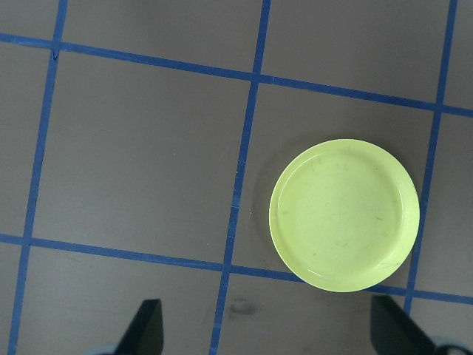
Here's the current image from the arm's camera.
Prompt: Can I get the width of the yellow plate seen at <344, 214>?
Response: That'd be about 185 millimetres.

